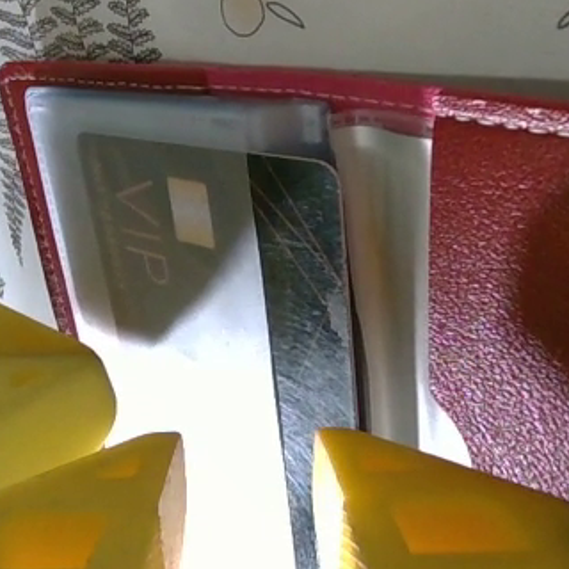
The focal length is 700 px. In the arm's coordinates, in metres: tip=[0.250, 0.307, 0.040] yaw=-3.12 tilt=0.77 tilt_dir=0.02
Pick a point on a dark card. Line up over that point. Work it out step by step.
Dark card: at (297, 208)
Going straight down, the gripper lands at: (330, 398)
Error right in the image ≈ -0.006 m
Error up in the image ≈ 0.030 m
Image right, in the arm's axes = (cos(yaw), sin(yaw)) = (cos(-3.12), sin(-3.12)) = (-1.000, -0.022)
Image up, in the arm's axes = (-sin(yaw), cos(yaw)) = (0.022, -1.000)
Move = error right * image right + error up * image up = -0.006 * (-1.000, -0.022) + 0.030 * (0.022, -1.000) = (0.007, -0.030) m
New position = tip + move = (0.250, 0.307) + (0.007, -0.030) = (0.257, 0.277) m
Length of the move = sqrt(0.007^2 + (-0.030)^2) = 0.031 m
Lined up to begin with (within 0.02 m)? 0.031 >= 0.02, so no
